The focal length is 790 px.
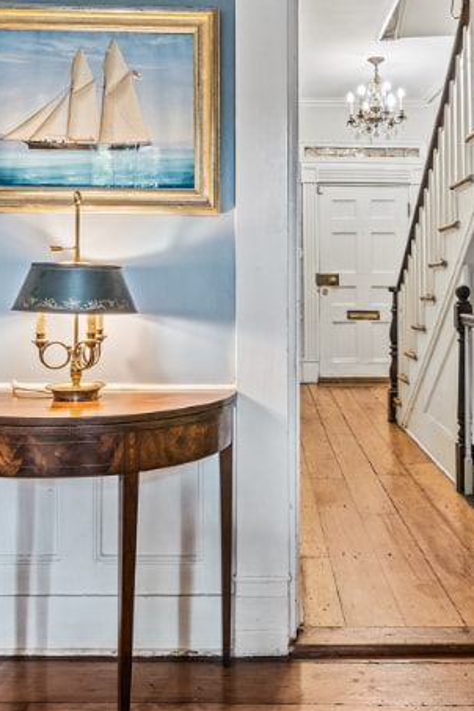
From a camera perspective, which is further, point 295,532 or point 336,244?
point 336,244

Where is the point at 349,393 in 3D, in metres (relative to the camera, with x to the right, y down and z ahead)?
(1.01, 0.33, 7.07)

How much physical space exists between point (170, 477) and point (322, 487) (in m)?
1.93

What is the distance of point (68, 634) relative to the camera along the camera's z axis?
2184 millimetres

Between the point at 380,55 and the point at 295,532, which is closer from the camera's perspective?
the point at 295,532

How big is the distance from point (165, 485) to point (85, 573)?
0.31m

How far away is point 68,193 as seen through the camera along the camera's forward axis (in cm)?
211

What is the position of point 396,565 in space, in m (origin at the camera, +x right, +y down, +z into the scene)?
(0.58, 0.76, 2.89)

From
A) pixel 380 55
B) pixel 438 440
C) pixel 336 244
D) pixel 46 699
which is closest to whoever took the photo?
pixel 46 699

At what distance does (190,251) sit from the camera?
2.13 m

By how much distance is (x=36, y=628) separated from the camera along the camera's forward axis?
219 cm

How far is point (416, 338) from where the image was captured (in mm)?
4994

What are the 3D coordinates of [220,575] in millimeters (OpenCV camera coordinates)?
(-42, 584, 2158)

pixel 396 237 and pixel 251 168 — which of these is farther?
pixel 396 237

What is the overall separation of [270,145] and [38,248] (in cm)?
69

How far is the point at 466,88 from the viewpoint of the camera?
11.3ft

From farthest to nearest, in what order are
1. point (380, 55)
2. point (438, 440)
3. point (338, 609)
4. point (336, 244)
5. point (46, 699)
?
1. point (336, 244)
2. point (380, 55)
3. point (438, 440)
4. point (338, 609)
5. point (46, 699)

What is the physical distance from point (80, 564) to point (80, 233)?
89 cm

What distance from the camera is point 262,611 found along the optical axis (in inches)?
84.6

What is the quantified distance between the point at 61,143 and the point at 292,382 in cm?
89

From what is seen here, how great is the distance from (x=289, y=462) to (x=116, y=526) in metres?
0.50

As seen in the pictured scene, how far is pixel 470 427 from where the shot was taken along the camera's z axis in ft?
12.6

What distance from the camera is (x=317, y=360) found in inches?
300
